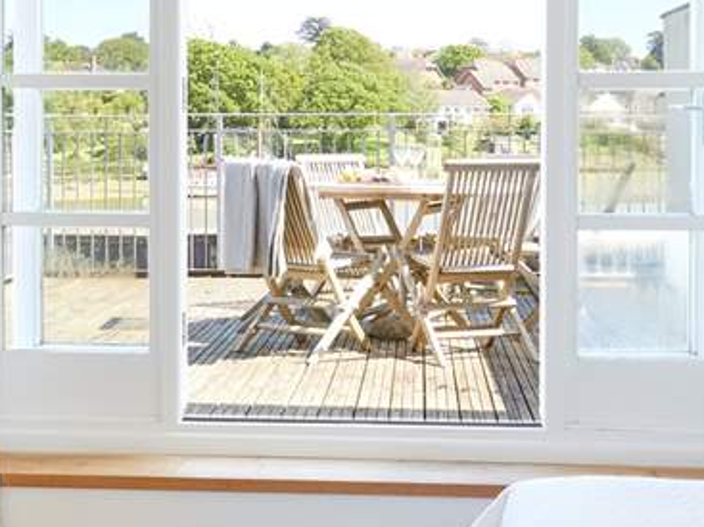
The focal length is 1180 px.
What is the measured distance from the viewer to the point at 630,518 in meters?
2.18

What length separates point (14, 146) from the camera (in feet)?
12.0

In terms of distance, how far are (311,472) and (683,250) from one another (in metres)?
1.28

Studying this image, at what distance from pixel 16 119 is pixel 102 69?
0.32 metres

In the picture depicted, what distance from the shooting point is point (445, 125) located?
8.96m

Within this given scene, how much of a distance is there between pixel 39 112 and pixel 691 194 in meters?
2.00

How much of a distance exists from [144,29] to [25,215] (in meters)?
0.69

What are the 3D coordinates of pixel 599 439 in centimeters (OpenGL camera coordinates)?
(73, -51, -361)

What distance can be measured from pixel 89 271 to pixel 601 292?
1.57 meters

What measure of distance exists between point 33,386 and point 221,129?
3.96 m

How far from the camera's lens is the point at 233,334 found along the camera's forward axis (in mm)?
6105

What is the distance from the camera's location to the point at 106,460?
357cm

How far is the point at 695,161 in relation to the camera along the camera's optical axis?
3531mm

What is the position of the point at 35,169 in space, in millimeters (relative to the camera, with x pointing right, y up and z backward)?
(-995, 299, -3658)

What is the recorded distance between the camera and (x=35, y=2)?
360 centimetres

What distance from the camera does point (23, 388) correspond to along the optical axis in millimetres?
3733

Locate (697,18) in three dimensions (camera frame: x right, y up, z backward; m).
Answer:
(1.02, 0.73, -3.50)

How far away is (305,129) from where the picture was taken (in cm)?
865
